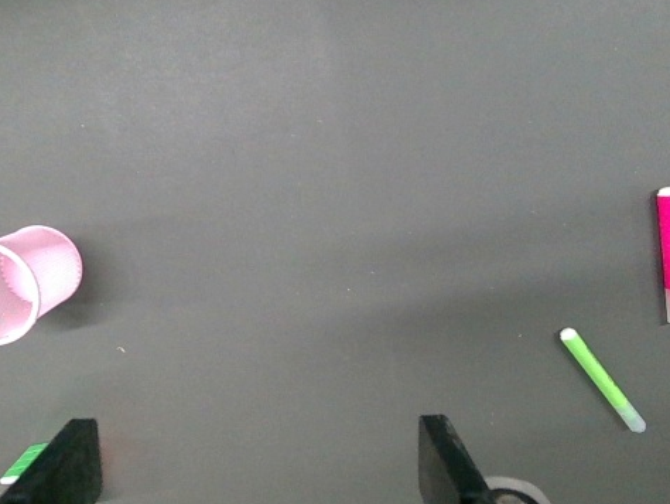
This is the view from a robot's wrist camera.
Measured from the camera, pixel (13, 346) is 0.543 metres away.
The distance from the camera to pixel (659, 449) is 0.590 metres.
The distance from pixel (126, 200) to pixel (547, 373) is 0.452 metres.
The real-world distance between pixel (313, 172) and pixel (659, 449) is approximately 0.458 metres.
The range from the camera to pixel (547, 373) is 0.568 metres.
